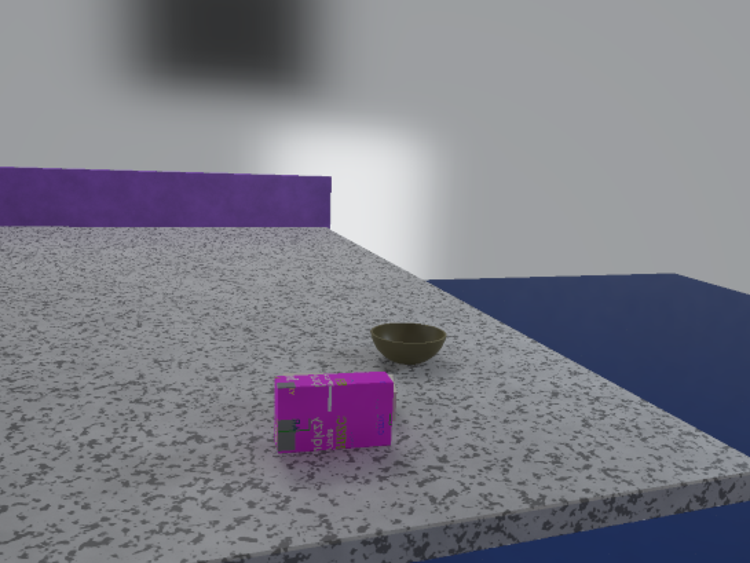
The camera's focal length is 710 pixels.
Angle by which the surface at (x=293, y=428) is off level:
90°
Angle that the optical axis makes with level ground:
12°
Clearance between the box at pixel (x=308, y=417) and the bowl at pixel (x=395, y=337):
180 mm
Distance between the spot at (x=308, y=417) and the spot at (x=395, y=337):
319 mm
